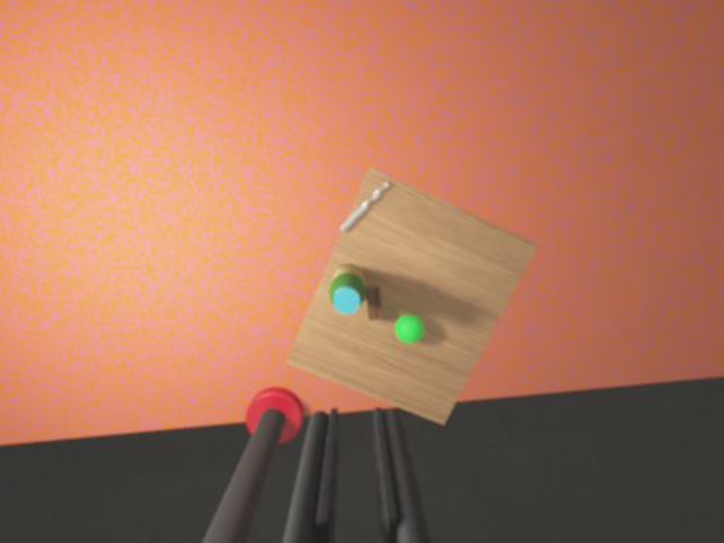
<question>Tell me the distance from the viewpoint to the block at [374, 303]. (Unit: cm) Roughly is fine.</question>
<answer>48</answer>
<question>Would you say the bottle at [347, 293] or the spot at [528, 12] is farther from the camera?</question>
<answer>spot at [528, 12]</answer>
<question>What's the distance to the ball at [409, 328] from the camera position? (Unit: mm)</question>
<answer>469</answer>
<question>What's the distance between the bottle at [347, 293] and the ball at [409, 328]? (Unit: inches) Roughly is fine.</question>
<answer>6</answer>
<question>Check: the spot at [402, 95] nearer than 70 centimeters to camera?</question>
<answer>yes</answer>
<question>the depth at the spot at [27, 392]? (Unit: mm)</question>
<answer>514</answer>
